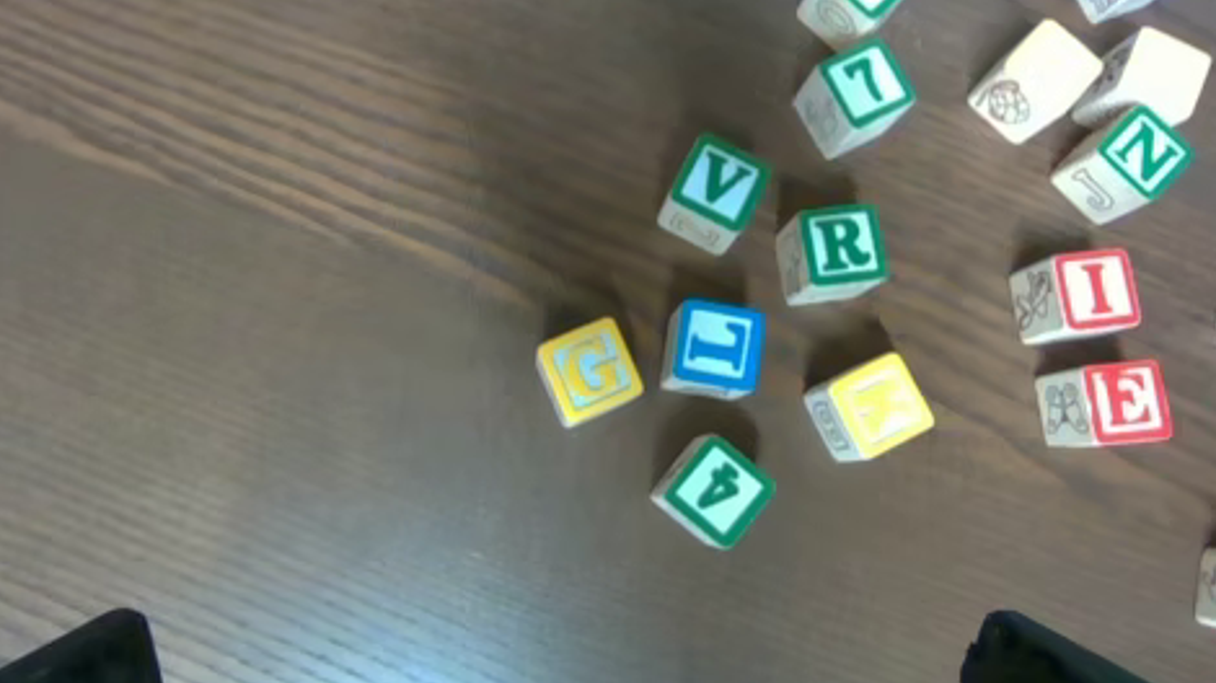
If the gripper ignored the item closer to the image's bottom edge, which of the cube at (712, 492) or the plain yellow block at (586, 366) would it pick? -> the plain yellow block
Picture a shutter sliding up over the image from the bottom. Which gets covered first: the plain yellow block at (586, 366) or the cube at (712, 492)? -> the cube
